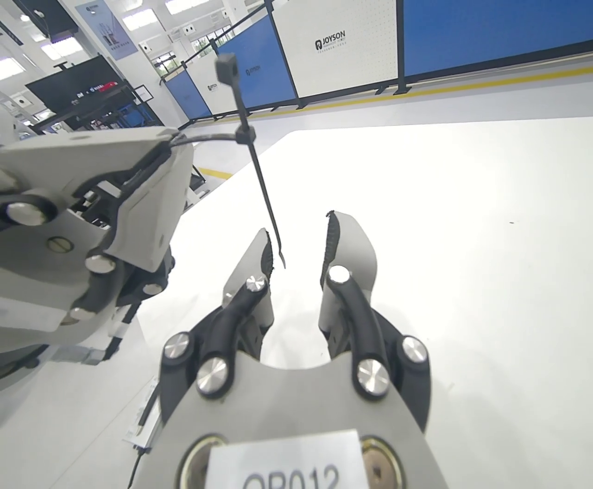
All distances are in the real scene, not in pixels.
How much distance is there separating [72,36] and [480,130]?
592.5cm

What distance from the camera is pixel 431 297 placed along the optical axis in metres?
0.200

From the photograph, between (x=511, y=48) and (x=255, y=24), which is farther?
(x=255, y=24)

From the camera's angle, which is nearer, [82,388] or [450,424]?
[450,424]

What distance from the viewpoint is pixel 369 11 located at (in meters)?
1.723

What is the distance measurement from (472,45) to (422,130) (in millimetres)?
1913

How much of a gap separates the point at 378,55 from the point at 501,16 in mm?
838

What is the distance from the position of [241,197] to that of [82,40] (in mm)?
5614

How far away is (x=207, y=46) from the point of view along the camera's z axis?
2.989 m

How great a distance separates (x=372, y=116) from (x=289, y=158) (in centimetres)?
170.0

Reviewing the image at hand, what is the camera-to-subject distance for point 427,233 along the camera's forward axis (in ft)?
0.811

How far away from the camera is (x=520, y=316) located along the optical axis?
16.9cm

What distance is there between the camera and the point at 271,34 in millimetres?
2344

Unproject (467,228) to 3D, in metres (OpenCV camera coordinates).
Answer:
(0.186, -0.004, 0.234)

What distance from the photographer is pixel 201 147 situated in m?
3.126

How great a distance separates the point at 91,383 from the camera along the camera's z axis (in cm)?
102.2

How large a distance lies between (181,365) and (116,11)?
19.073ft

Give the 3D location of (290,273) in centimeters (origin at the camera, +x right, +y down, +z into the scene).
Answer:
(-1.2, 5.3, 27.6)

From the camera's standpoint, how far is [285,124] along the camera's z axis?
2481mm

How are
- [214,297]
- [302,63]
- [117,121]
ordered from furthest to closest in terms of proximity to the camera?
1. [117,121]
2. [302,63]
3. [214,297]

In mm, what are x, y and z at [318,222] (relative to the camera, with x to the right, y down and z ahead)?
(29, -16, 323)

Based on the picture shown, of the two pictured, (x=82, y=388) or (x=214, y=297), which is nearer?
(x=214, y=297)

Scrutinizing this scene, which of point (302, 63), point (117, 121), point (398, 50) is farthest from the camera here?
point (117, 121)
